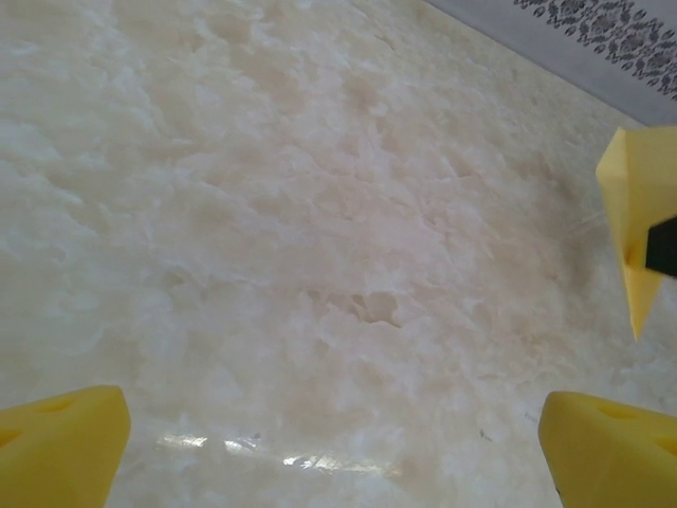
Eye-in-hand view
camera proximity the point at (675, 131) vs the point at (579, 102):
the point at (675, 131)
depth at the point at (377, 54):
44.3 centimetres
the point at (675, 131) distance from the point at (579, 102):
24.9 centimetres
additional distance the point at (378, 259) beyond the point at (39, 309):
10.9 centimetres
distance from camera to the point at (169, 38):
33.7 centimetres
